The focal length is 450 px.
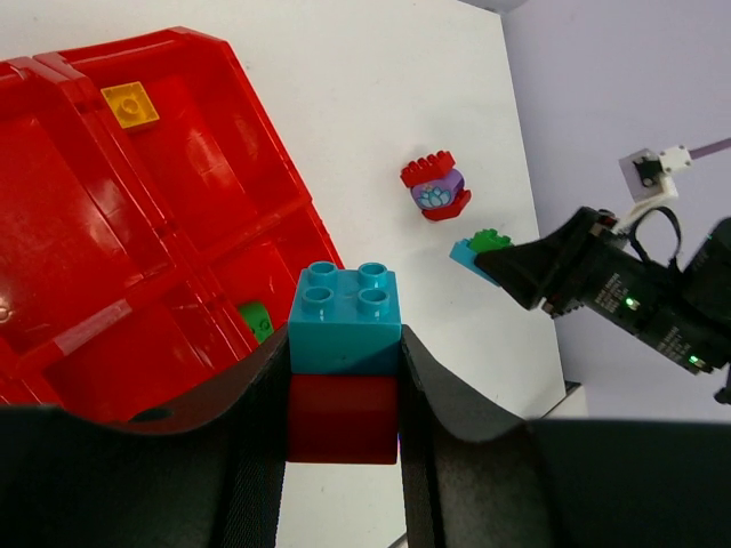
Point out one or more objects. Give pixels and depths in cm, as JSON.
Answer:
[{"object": "red brick", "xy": [340, 420], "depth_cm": 11.9}, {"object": "bright red plastic compartment tray", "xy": [171, 69], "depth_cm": 37.4}, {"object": "teal studded plastic brick", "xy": [343, 325], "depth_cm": 12.1}]

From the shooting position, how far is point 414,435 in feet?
0.306

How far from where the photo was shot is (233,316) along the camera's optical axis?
333 mm

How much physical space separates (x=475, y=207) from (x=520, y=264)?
29.5 cm

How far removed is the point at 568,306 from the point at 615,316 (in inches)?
1.47

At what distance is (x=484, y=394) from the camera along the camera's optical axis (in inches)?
26.05

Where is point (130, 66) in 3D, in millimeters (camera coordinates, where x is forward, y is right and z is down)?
(342, -180, -163)

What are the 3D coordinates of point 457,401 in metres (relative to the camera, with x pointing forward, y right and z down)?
(0.085, 0.018, 0.024)

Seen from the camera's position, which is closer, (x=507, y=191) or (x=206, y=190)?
(x=206, y=190)

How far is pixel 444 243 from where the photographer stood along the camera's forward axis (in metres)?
0.626

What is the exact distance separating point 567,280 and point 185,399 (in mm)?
356

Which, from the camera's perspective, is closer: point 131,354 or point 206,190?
point 131,354

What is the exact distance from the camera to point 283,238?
1.398 feet

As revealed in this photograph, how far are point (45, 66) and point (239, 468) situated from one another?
33.0 centimetres

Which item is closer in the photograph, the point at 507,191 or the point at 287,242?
the point at 287,242

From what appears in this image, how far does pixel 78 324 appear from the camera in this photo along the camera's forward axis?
262mm

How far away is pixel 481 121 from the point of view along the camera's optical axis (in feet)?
2.314

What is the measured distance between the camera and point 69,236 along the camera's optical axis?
330 millimetres
